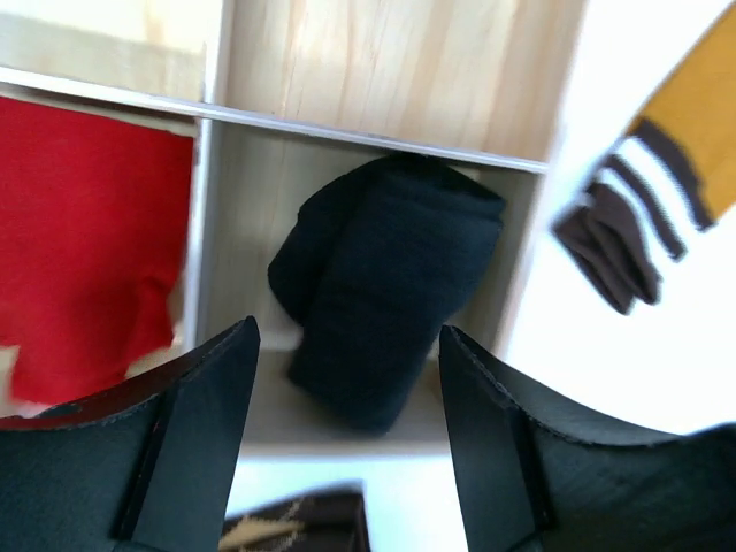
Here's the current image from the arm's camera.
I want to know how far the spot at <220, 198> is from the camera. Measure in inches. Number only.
7
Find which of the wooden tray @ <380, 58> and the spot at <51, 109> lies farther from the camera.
wooden tray @ <380, 58>
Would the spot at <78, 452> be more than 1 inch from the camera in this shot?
Yep.
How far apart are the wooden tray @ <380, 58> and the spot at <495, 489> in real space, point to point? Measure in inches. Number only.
6
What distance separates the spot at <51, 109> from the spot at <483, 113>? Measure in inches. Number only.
6
